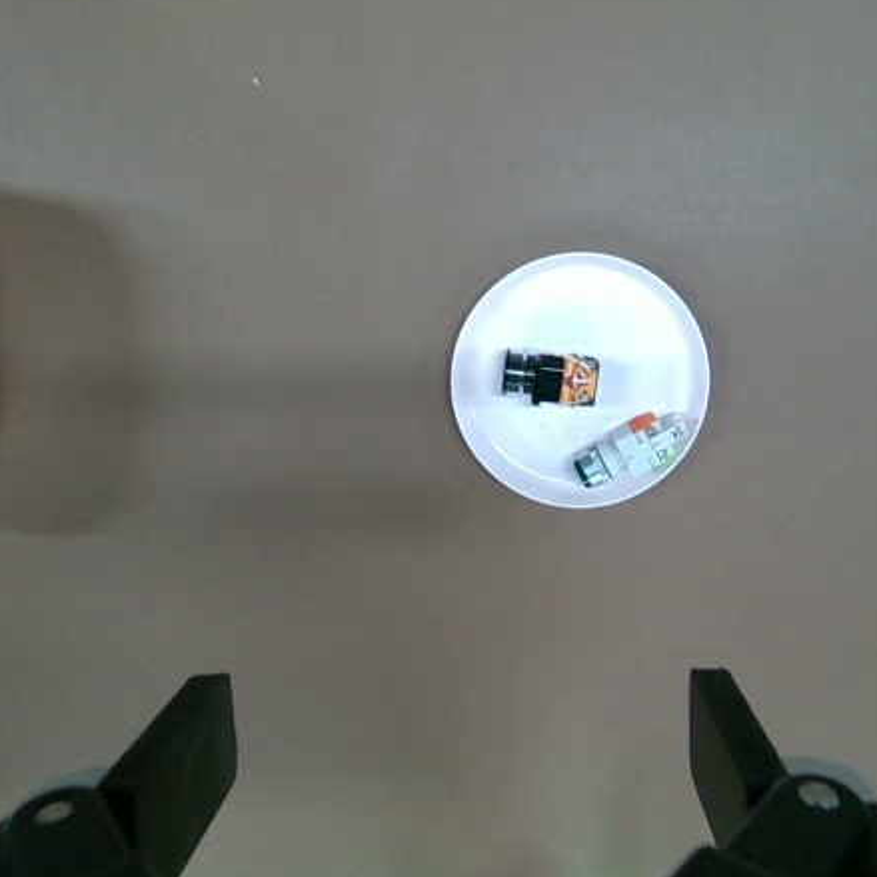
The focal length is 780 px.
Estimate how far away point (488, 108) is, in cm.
53.9
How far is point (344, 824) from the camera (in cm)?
64.2
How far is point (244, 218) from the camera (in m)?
0.56
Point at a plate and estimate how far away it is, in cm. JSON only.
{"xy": [584, 302], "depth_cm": 55.6}
